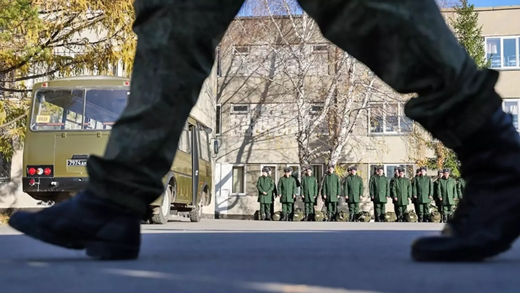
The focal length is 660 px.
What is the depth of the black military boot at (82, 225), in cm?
190.4
